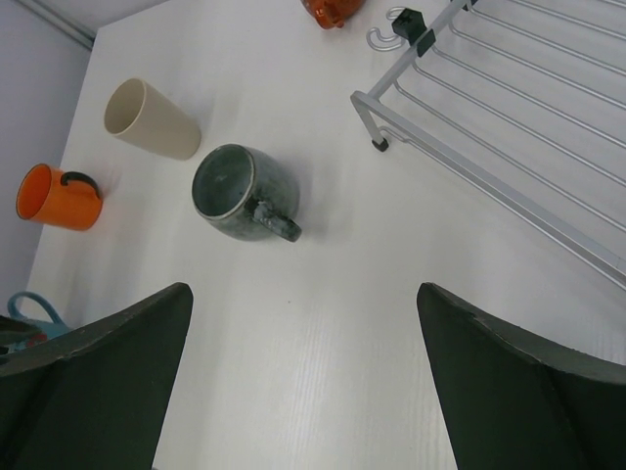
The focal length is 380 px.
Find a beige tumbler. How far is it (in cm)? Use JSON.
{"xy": [142, 117], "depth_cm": 44.7}
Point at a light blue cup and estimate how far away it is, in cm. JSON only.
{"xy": [51, 330], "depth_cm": 51.9}
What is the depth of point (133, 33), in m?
0.698
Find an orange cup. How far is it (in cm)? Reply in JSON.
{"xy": [57, 198], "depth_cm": 55.1}
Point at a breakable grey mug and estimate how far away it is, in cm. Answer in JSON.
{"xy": [246, 196], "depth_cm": 35.8}
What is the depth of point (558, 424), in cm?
6.6
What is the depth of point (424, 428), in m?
0.319
